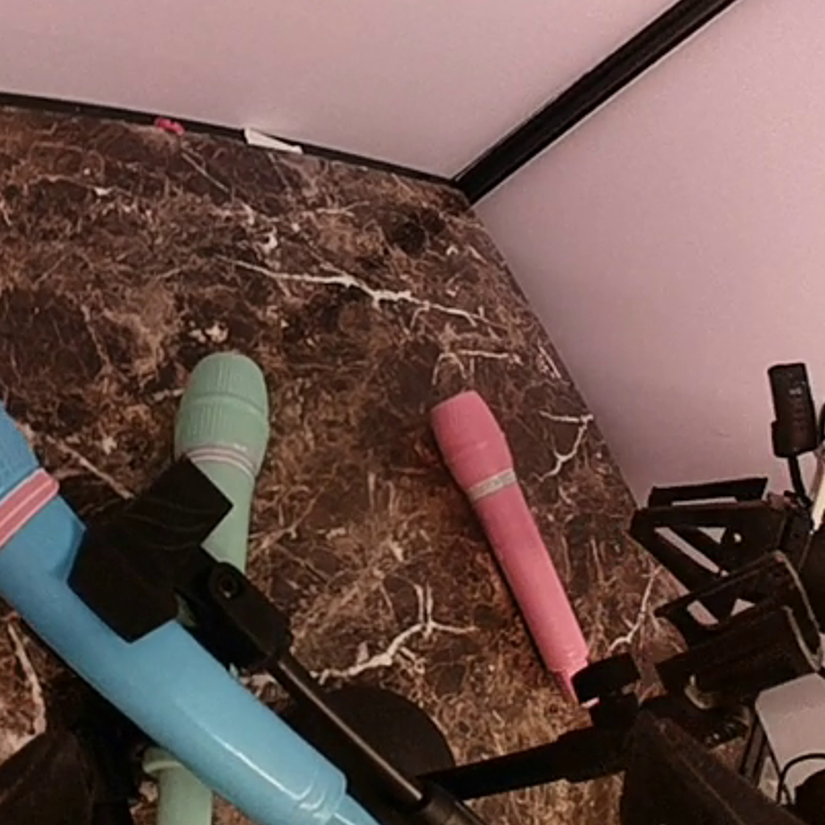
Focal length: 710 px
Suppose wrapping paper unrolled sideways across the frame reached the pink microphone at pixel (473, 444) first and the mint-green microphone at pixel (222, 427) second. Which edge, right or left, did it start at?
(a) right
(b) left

a

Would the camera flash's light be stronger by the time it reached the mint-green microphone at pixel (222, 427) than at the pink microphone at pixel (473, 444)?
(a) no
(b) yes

b

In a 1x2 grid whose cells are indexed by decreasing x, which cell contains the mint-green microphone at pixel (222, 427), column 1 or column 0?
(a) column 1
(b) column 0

a

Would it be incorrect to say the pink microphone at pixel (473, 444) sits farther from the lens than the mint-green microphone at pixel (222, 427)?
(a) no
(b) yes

a

